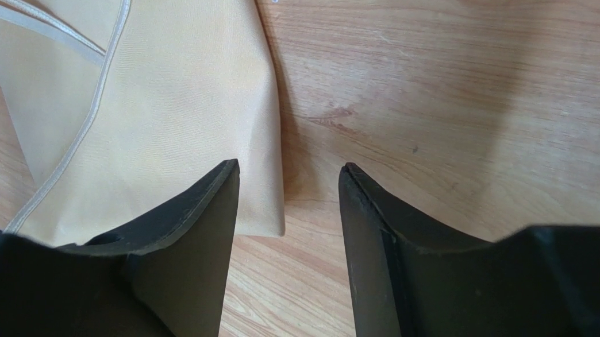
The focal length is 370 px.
Q: Is the gripper going to be short of the fabric located at (x=112, y=10) even after moving 30 cm in the direction it points?
A: No
Q: Side offset from my fingertips to the fabric located at (x=112, y=10), in centimetres? Round it. Answer in a sentence.
A: Relative to the jaws, the side-to-side position of the fabric located at (x=112, y=10) is 11 cm left.
